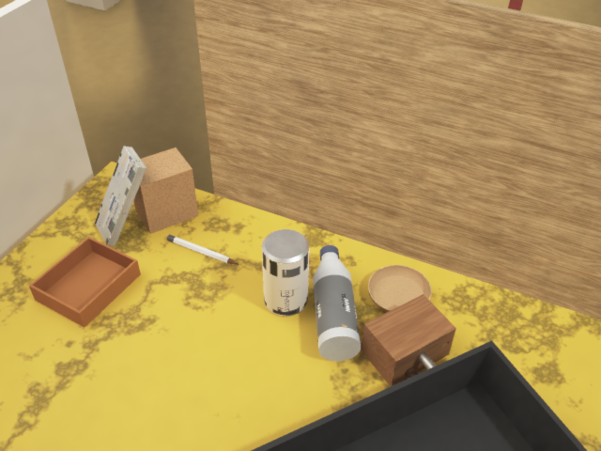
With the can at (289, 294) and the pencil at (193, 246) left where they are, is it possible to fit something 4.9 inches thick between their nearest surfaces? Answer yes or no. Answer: No.
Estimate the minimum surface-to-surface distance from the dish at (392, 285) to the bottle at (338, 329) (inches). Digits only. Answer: 1.0
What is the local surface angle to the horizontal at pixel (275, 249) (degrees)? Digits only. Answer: 0
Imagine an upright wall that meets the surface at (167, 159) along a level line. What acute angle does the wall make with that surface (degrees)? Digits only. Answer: 90
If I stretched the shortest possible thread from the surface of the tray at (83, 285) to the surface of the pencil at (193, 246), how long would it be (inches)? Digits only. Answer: 3.0
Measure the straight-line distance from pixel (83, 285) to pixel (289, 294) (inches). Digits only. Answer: 12.8
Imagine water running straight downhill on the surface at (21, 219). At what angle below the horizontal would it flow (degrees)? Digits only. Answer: 90
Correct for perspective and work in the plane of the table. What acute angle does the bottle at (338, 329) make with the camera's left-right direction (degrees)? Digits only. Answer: 87
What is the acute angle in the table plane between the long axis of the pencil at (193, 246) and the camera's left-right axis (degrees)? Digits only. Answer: 27
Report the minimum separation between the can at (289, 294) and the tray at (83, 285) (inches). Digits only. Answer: 7.9
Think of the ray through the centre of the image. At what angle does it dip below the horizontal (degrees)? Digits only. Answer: 43
